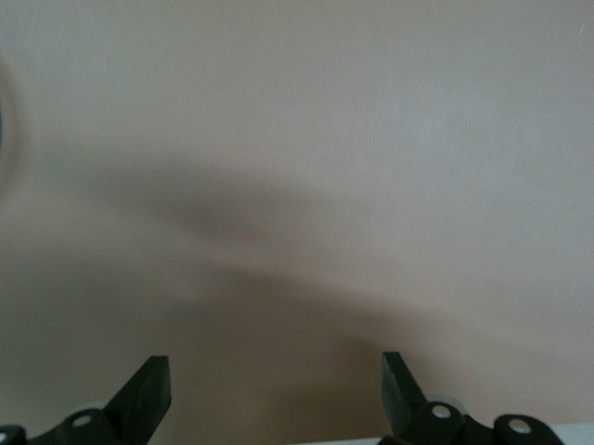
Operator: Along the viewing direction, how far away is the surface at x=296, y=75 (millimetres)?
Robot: 234 mm
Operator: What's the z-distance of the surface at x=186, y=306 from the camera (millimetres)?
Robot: 265 mm
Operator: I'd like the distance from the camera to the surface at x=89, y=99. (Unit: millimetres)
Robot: 243 mm
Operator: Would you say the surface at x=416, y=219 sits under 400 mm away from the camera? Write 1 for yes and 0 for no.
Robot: 1
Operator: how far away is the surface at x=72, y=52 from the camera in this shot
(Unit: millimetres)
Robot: 238 mm
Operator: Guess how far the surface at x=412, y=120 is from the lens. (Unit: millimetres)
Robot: 235 mm
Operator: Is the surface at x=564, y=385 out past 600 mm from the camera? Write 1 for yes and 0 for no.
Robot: 0
